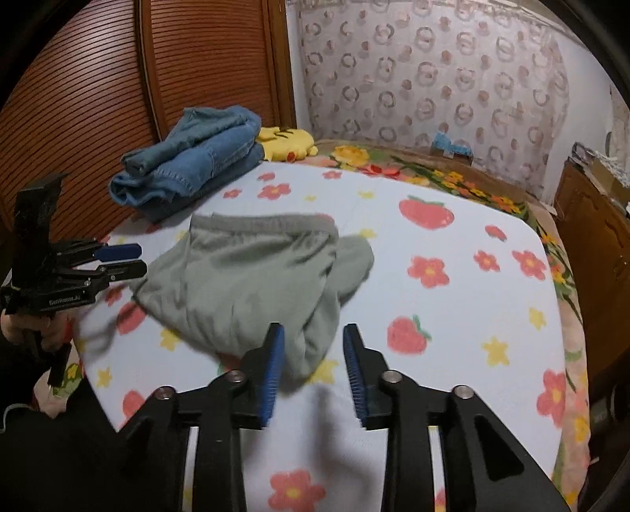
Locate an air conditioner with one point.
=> I don't see any air conditioner in this image.
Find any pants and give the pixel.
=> [252, 284]
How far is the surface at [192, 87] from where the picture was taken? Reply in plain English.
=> From the lens, the surface at [192, 87] is about 28 inches away.
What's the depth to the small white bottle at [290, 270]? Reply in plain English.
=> I can't tell, because I don't see any small white bottle.
